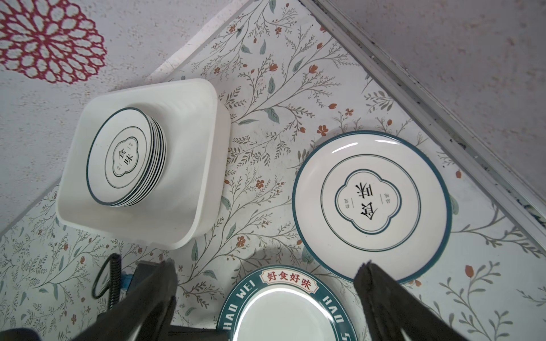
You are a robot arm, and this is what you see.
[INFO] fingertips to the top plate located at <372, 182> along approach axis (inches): 6.3
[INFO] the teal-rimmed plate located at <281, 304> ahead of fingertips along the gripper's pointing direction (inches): 3.8
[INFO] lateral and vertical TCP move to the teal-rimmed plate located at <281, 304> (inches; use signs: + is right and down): 0.5, 7.6
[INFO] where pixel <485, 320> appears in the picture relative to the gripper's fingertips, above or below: below
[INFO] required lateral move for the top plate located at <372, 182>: right
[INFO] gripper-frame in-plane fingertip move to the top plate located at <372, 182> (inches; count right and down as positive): 5.4, 1.8
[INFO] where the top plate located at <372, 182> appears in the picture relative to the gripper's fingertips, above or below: above
